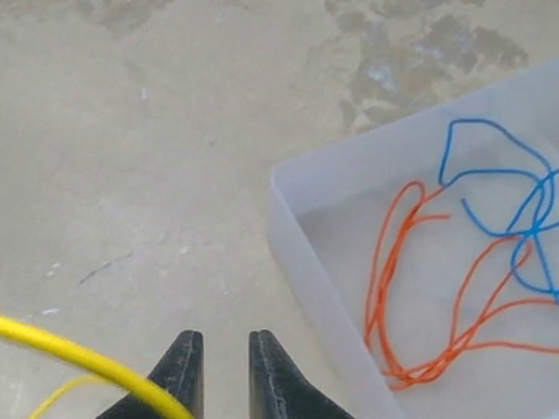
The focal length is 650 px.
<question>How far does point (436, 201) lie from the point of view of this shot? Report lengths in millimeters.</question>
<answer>roughly 344 millimeters</answer>
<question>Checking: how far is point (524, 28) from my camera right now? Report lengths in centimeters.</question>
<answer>roughly 41.6 centimeters</answer>
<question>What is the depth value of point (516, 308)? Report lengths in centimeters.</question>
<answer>roughly 31.7 centimeters</answer>
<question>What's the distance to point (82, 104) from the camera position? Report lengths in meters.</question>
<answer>roughly 0.372 meters</answer>
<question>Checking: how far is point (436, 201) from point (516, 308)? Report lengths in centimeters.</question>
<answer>roughly 6.7 centimeters</answer>
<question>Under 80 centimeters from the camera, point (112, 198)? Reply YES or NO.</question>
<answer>YES</answer>
